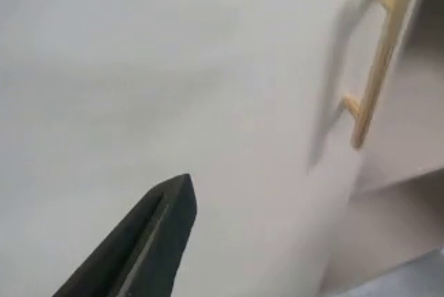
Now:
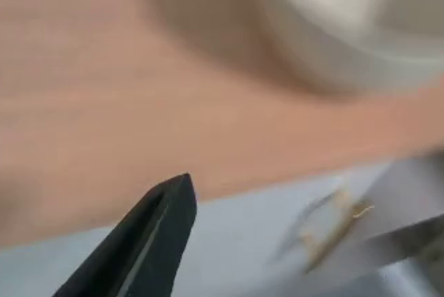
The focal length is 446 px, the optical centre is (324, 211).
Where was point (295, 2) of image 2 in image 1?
out of view
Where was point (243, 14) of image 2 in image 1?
out of view
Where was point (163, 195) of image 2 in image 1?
on the gripper
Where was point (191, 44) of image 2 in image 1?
out of view
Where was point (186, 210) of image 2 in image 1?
on the gripper
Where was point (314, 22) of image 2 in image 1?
out of view
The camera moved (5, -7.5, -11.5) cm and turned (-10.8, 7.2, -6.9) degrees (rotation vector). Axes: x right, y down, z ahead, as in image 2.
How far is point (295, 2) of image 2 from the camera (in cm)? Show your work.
Same point in image 1: out of view, so can't triangulate
Depth: about 22.6 cm
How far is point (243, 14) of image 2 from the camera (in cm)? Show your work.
Same point in image 1: out of view, so can't triangulate
Depth: about 28.2 cm
